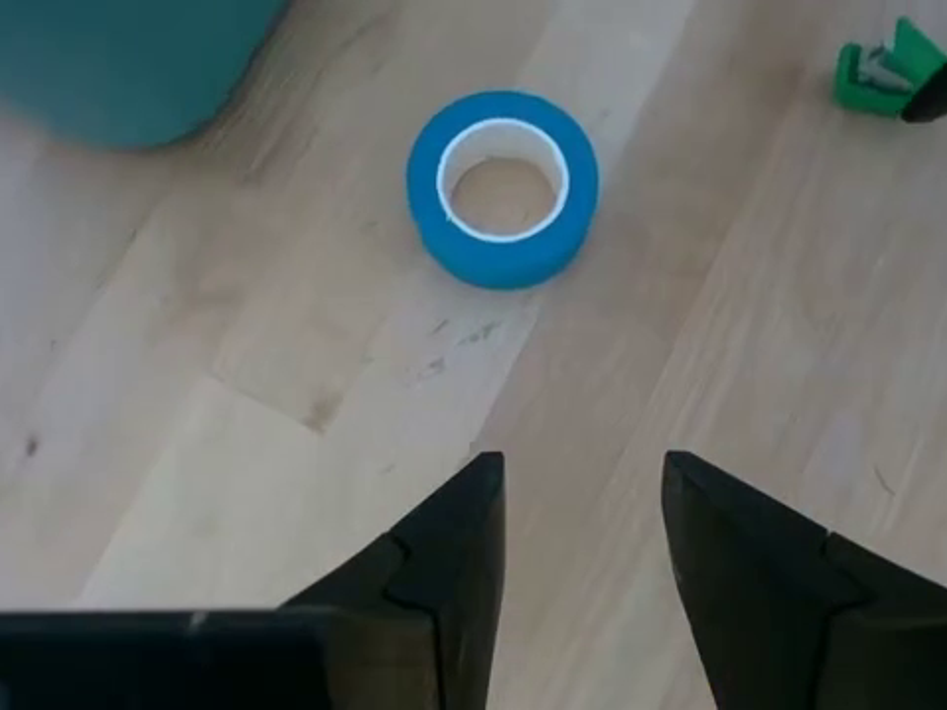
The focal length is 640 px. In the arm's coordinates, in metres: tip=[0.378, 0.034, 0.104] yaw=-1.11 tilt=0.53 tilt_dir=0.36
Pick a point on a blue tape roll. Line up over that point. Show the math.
Blue tape roll: at (502, 125)
Spot straight below the gripper: (535, 476)
Gap right in the picture: about -0.012 m
Gap up in the picture: about 0.113 m
Picture right, in the arm's axes = (cos(yaw), sin(yaw)) = (cos(-1.11), sin(-1.11)) = (0.445, -0.896)
Picture up, in the arm's axes = (-sin(yaw), cos(yaw)) = (0.896, 0.445)
Move = gap right * picture right + gap up * picture up = -0.012 * (0.445, -0.896) + 0.113 * (0.896, 0.445) = (0.096, 0.061) m
Target = tip + move = (0.378, 0.034) + (0.096, 0.061) = (0.474, 0.095) m
Distance to move = sqrt(0.096^2 + 0.061^2) = 0.114 m
Lined up before the move (within 0.02 m)? 0.114 >= 0.02, so no
